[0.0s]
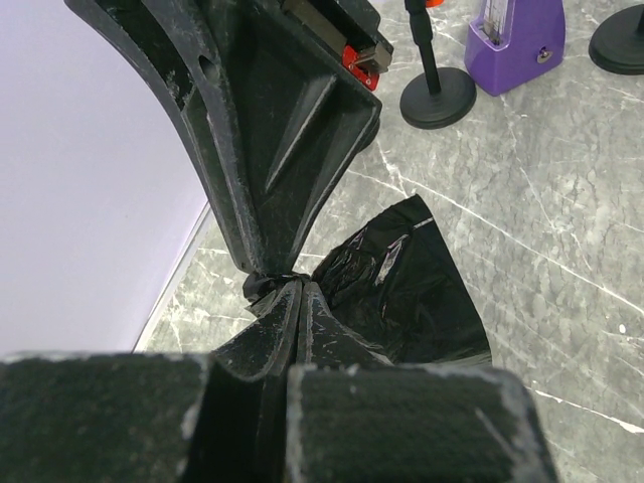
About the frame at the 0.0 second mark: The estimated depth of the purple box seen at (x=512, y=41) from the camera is 49.0 centimetres.
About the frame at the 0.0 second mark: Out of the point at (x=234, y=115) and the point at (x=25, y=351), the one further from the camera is the point at (x=25, y=351).
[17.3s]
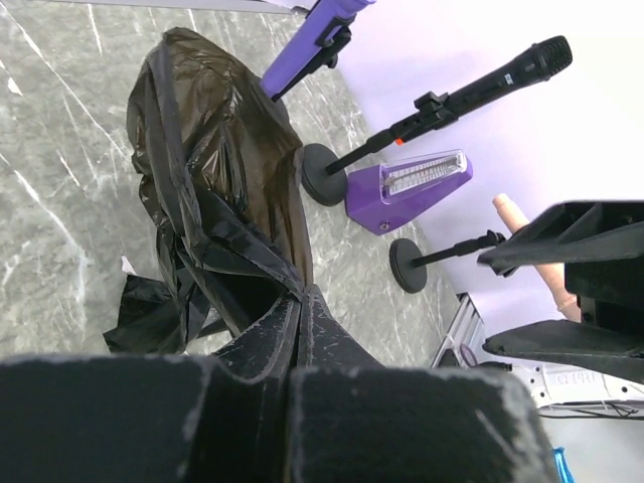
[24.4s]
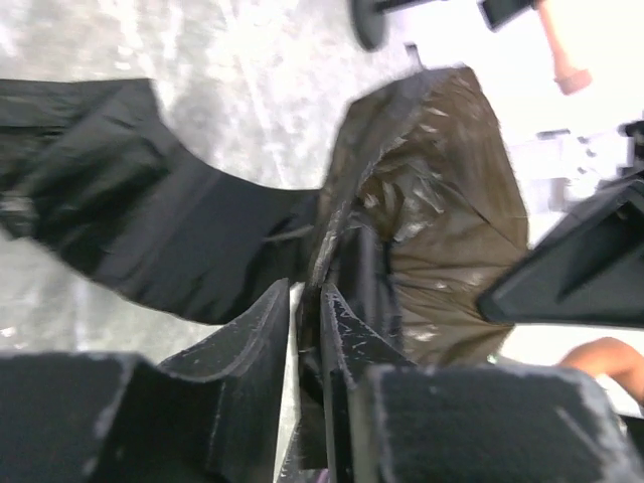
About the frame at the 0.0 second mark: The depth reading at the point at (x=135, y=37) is 13.4 centimetres.
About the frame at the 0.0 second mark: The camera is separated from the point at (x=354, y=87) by 14.0 centimetres.
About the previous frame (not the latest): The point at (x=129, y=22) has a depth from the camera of 48.1 centimetres.
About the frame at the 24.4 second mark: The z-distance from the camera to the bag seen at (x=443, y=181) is 19.8 centimetres.
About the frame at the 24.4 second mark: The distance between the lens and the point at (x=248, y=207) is 35.3 centimetres.
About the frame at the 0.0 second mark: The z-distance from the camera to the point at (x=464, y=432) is 3.1 centimetres.
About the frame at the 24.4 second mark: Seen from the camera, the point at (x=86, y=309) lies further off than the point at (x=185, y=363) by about 16.8 centimetres.
